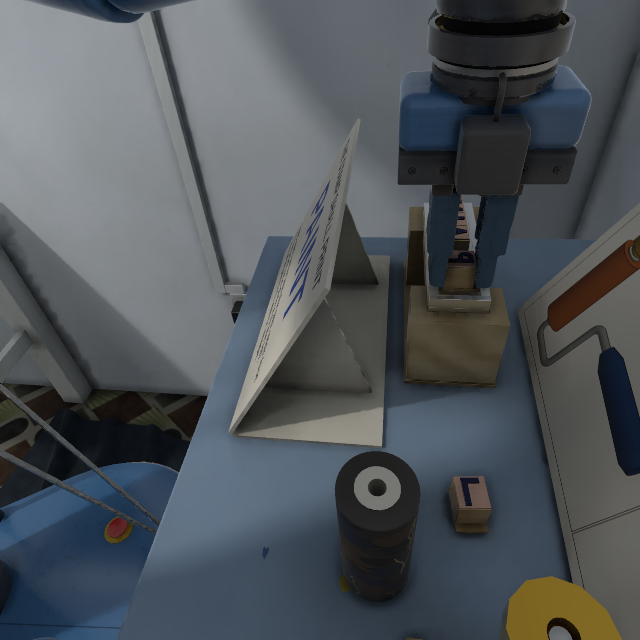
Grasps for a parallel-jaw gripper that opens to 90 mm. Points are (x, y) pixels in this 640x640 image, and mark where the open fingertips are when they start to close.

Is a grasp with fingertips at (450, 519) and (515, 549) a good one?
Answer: No

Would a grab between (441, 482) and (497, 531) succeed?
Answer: Yes

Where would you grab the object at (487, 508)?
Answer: [[436, 495], [499, 519]]

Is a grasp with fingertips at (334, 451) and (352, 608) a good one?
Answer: Yes

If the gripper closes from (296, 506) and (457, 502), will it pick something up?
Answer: Yes

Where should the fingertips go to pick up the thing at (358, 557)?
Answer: [[317, 512], [438, 521]]

